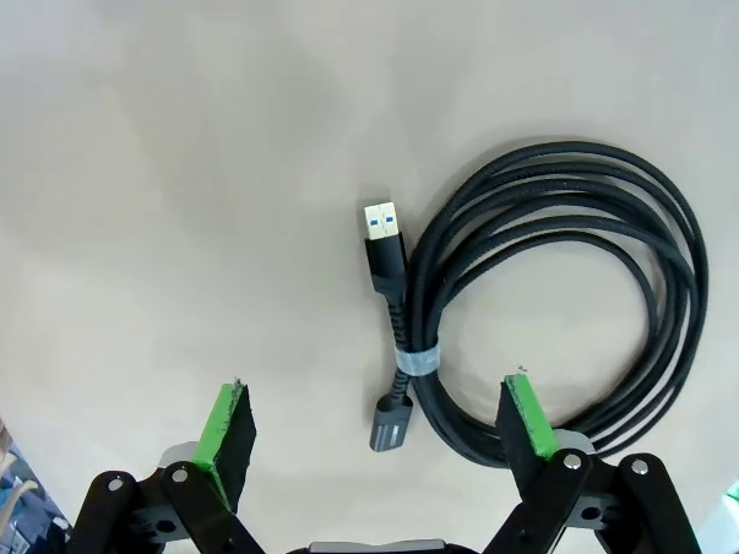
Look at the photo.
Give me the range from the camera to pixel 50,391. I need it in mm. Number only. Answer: 228
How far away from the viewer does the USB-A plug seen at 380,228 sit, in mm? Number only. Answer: 164
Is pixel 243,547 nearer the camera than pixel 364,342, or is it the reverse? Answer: pixel 243,547
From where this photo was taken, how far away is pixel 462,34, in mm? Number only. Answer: 138
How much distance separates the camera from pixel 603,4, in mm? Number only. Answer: 126
